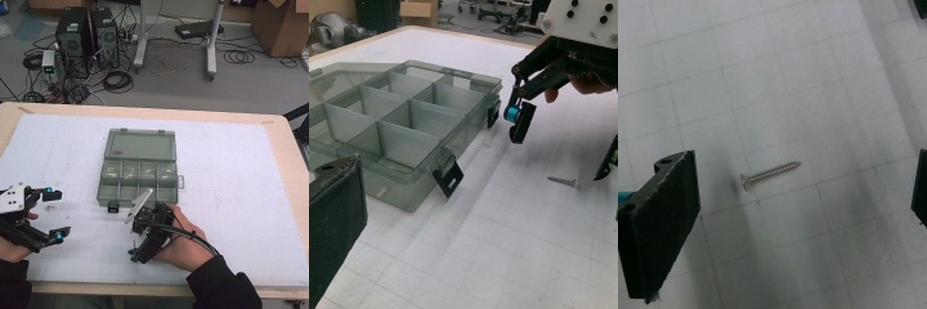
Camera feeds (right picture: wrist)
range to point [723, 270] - 11 cm.
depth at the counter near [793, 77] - 12 cm.
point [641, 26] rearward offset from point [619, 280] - 3 cm.
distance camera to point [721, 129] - 12 cm.
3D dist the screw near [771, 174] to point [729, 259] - 4 cm.
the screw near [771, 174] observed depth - 11 cm.
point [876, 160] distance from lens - 11 cm.
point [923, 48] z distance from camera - 12 cm.
